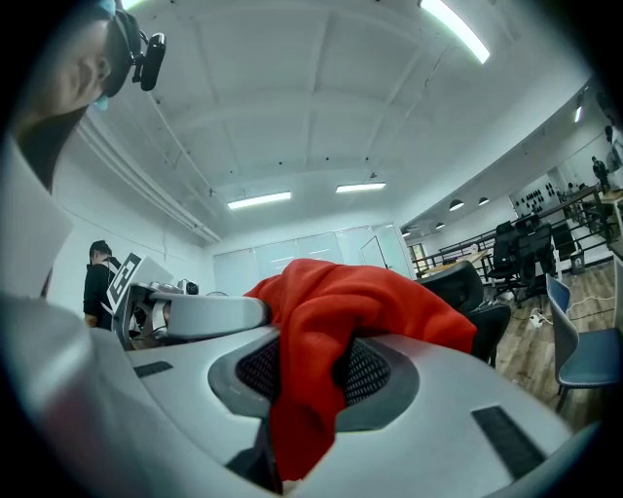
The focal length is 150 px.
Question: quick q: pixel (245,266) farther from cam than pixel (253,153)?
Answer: yes

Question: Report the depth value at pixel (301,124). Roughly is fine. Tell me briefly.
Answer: 7ft from the camera.

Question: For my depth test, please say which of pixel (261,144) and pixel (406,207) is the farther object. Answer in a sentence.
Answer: It's pixel (406,207).

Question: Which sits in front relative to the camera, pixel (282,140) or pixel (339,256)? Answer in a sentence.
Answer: That would be pixel (282,140).

